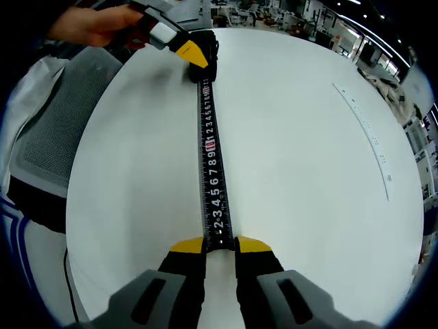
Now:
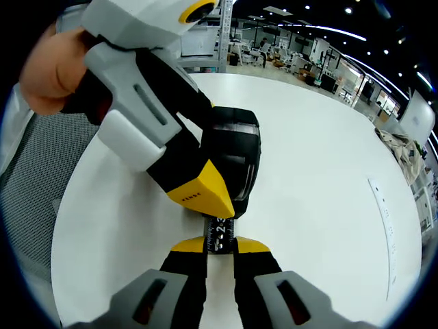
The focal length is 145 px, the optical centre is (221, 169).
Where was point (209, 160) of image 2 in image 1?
[191, 41]
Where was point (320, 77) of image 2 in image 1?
[315, 34]
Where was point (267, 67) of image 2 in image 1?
[258, 26]
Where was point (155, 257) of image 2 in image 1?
[163, 107]
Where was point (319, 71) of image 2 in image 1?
[313, 28]
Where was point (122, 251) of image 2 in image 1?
[140, 113]
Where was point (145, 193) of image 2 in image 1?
[158, 85]
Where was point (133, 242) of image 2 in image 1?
[149, 105]
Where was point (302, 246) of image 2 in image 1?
[262, 95]
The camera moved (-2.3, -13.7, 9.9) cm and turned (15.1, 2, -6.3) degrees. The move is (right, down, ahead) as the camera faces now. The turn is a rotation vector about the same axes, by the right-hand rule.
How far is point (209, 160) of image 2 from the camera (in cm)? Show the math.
In image 1: (191, 41)
Lens distortion: too large to triangulate
Estimated depth ≈ 8.4 cm
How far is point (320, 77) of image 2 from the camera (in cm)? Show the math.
In image 1: (315, 34)
Lens distortion: too large to triangulate
Estimated depth ≈ 298.0 cm
